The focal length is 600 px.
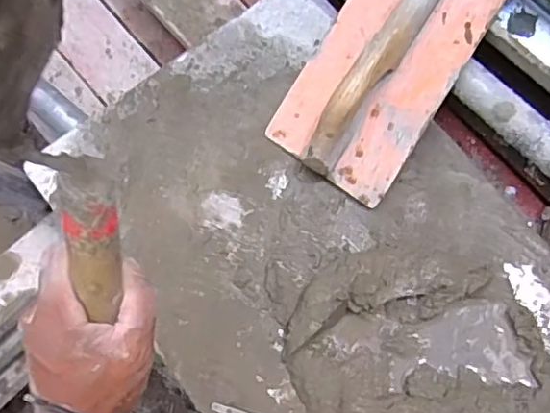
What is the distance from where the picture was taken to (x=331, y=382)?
0.678 meters

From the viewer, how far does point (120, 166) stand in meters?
0.782

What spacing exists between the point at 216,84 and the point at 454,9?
1.028 feet

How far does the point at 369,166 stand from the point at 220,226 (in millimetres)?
199

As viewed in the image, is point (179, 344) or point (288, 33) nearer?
point (179, 344)

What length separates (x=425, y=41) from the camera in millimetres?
699

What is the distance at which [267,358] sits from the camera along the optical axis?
0.713 metres

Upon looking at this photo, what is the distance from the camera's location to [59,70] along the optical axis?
3.206 feet

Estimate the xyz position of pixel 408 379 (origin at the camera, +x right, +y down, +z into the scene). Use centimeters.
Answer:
(15.5, 20.2, 68.7)

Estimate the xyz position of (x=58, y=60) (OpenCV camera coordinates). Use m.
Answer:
(-0.339, -0.231, 0.982)

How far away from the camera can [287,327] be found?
0.708 m

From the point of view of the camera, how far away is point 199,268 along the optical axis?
2.445 ft

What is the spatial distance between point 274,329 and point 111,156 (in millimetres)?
303

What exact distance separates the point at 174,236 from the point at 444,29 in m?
0.409

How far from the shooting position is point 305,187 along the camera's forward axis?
0.764 m

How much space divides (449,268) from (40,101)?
602 millimetres

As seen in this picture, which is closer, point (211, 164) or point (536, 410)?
point (536, 410)

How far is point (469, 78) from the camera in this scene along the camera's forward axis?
0.707m

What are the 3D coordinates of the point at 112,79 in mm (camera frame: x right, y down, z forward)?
(-254, -200, 972)

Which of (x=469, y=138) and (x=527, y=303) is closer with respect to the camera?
(x=527, y=303)

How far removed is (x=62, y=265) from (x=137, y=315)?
0.058 m
